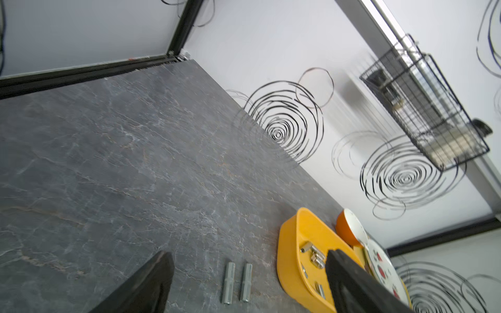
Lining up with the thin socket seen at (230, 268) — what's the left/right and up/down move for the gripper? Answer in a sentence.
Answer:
Lining the jaws up with the thin socket seen at (230, 268) requires a translation of 2.7 cm left and 16.8 cm down.
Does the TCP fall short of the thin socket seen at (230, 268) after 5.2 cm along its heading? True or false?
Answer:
True.
